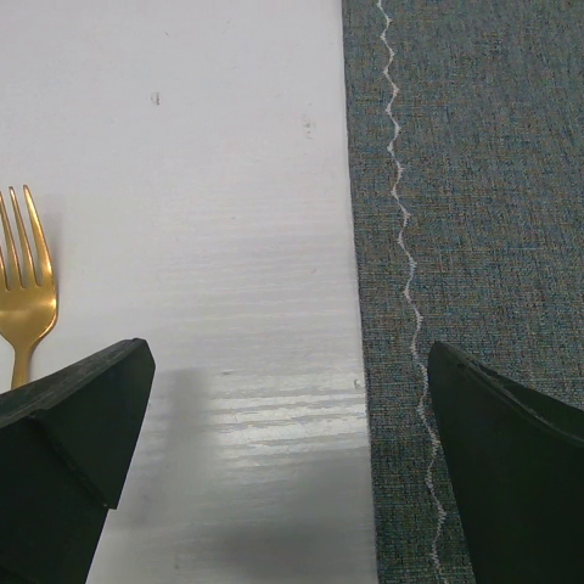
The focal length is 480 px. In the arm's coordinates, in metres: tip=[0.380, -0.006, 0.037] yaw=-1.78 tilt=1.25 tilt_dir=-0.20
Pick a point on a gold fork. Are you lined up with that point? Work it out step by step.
Gold fork: pixel (27, 307)
Going straight down, the gripper lands at: (294, 373)
Gap right in the image: about -0.110 m
Gap up in the image: about 0.026 m
Image right, in the arm's axes = (cos(yaw), sin(yaw)) = (cos(-1.78), sin(-1.78)) = (-0.208, -0.978)
Image up, in the arm's axes = (-sin(yaw), cos(yaw)) = (0.978, -0.208)
Move = gap right * image right + gap up * image up = -0.110 * (-0.208, -0.978) + 0.026 * (0.978, -0.208) = (0.048, 0.102) m
Target = tip + move = (0.380, -0.006) + (0.048, 0.102) = (0.428, 0.096) m
Length of the move = sqrt(0.048^2 + 0.102^2) = 0.113 m
Lined up (within 0.02 m)? 0.113 >= 0.02, so no
